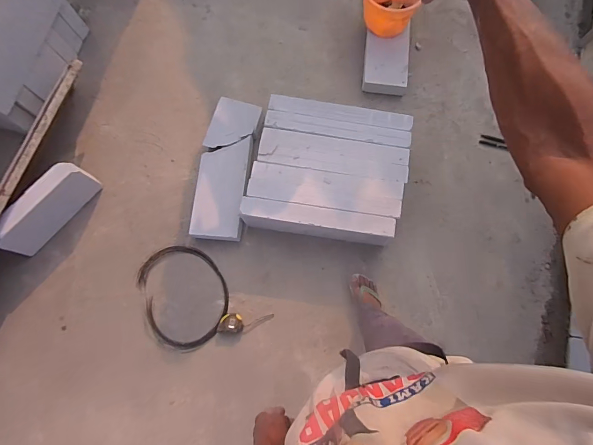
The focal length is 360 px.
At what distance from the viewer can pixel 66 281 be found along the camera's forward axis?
1.53 meters

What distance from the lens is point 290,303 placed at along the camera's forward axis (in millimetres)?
1484

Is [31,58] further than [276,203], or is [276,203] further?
[31,58]

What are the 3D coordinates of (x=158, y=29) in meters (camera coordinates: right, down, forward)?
(-0.647, -0.914, 1.753)

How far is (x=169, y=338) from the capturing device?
1450 mm

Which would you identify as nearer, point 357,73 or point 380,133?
point 380,133

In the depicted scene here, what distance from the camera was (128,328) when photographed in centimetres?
147.2

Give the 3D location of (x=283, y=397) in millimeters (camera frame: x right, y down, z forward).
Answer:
(-43, 661, 1365)

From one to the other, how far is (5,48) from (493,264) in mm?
2042

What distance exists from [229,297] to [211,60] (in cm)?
104.0

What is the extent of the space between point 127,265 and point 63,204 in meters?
0.34

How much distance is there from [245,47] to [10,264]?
1.31 metres

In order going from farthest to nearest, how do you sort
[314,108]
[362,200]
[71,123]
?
[71,123] > [314,108] > [362,200]

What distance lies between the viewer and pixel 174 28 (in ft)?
5.73

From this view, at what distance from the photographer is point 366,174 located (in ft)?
4.47

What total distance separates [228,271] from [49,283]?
0.72m

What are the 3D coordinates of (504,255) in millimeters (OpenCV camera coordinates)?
(833, 132, 1390)

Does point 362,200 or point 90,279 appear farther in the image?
point 90,279

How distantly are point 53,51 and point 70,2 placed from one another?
0.951 feet

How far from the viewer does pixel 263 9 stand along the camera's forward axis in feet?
5.96

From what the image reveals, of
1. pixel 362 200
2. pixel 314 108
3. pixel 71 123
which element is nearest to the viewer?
pixel 362 200

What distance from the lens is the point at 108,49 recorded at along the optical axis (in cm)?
174.1

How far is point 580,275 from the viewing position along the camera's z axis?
26.6 centimetres
